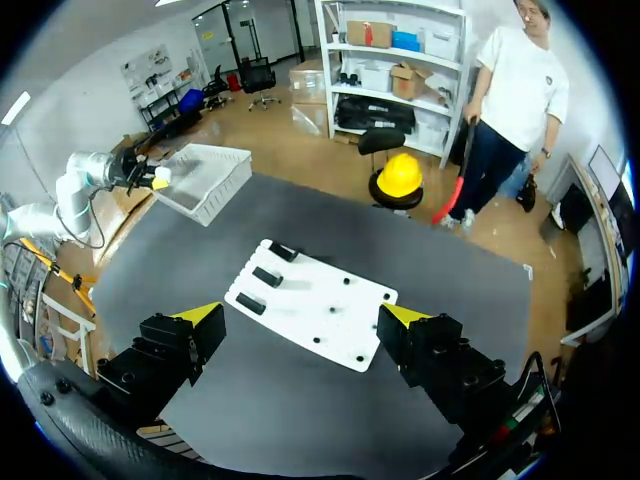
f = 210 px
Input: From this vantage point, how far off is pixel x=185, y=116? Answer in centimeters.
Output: 194.9 centimeters
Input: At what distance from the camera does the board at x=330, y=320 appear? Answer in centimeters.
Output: 34.5 centimeters
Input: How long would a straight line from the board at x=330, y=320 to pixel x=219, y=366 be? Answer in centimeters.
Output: 22.9 centimeters
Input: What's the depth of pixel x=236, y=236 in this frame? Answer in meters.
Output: 0.484 meters
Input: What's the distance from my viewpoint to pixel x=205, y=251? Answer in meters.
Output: 0.469 meters
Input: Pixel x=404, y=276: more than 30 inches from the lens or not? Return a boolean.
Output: false
